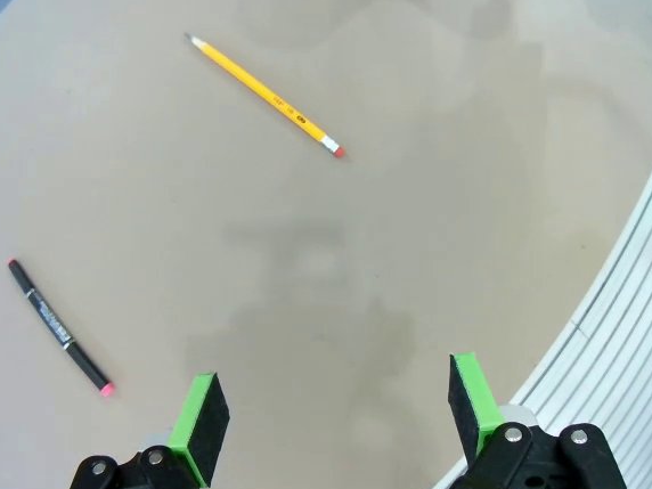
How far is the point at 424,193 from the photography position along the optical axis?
11.85 inches

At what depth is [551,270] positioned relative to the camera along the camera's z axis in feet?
1.01

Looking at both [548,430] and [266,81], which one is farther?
[548,430]

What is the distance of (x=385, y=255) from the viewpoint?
29.7 centimetres

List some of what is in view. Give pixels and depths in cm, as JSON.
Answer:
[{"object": "yellow pencil", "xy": [266, 96], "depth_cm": 29.1}]

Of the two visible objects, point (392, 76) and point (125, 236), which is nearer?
point (125, 236)

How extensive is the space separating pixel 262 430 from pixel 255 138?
0.22 meters

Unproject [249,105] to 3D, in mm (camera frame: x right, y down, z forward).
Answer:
(-57, -104, 294)

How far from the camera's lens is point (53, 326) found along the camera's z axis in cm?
26.8

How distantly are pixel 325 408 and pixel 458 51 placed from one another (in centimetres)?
30.4

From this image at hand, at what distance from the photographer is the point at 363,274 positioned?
0.29 meters

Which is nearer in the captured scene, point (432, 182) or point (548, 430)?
point (432, 182)

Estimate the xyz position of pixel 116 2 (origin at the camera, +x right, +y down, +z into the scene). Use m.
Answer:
(-0.185, -0.215, 0.290)

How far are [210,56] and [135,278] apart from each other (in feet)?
0.58

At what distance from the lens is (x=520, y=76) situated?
12.32 inches

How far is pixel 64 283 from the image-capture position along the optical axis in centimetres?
27.7

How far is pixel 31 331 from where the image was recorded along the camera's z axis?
27.3cm

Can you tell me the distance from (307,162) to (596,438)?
255mm
